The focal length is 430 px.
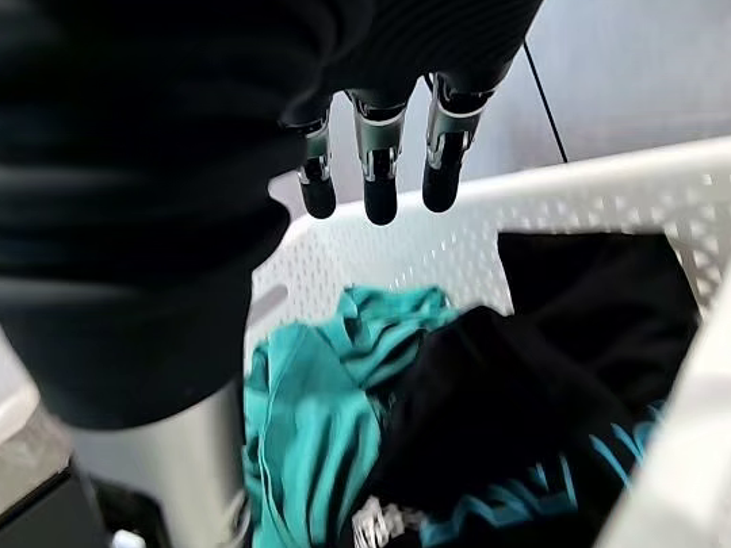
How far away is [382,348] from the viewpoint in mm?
278

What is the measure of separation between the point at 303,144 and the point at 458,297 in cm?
28.4

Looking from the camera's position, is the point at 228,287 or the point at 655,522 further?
the point at 655,522

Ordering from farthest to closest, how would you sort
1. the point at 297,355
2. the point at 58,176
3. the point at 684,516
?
the point at 297,355, the point at 684,516, the point at 58,176

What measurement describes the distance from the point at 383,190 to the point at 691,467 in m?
0.130

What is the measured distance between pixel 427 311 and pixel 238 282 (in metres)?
0.256

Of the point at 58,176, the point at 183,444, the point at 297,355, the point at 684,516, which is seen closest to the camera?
the point at 58,176

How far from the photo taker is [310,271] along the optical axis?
0.424 metres

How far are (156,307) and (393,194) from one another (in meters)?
0.130

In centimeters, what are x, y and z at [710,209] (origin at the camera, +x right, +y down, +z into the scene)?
(16.5, -3.1, 21.2)

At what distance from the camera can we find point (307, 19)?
57mm

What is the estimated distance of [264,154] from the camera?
0.204 ft

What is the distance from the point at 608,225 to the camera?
0.246 m

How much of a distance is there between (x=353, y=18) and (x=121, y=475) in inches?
3.20

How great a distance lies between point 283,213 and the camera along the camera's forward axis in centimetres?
7.2

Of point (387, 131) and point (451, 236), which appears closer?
point (387, 131)

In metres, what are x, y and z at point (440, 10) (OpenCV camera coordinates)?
(0.014, -0.048, 0.080)

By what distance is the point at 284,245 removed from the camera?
0.418 m

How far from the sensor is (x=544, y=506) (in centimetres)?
17.6

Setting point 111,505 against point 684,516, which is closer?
point 111,505

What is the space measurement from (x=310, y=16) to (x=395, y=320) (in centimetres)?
25.7

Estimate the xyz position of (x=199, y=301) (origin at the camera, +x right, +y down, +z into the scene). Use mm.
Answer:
(-25, 4, 63)

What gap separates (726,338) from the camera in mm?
138
